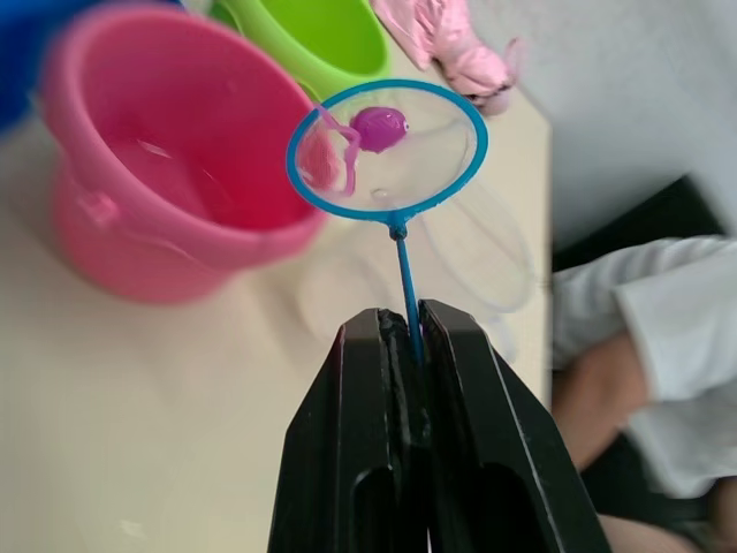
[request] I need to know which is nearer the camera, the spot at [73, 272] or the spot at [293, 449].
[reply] Closer: the spot at [293, 449]
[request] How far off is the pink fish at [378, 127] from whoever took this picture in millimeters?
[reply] It's 177 mm away.
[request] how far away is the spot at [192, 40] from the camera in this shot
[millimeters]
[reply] Approximately 187 mm.
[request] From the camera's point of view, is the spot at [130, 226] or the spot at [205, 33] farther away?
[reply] That's the spot at [205, 33].
